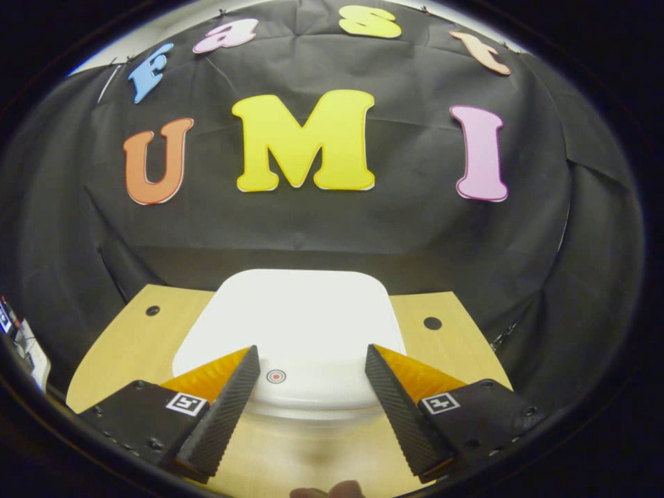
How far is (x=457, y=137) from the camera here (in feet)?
1.36

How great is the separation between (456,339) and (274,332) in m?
0.52

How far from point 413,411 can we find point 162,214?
29.30 inches

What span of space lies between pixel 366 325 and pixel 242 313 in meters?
0.12

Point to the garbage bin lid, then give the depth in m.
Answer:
(297, 325), 0.183 m

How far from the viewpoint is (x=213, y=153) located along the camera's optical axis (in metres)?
0.47

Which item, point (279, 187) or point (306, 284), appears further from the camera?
point (279, 187)

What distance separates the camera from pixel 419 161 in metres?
0.46

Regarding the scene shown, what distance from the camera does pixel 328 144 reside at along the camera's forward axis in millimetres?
457

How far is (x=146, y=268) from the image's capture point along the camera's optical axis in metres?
0.60

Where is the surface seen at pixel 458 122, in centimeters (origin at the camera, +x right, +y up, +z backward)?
(32.6, 36.1, -39.2)

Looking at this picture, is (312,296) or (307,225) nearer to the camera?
(312,296)

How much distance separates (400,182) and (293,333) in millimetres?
452

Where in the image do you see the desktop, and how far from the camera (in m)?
[138,346], 0.349 m

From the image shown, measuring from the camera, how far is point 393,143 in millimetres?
449

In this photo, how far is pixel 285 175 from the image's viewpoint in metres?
0.49

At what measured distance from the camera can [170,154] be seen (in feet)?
1.50

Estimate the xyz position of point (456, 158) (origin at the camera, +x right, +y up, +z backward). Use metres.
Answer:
(0.312, 0.254, -0.435)

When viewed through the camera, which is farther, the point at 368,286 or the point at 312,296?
the point at 368,286
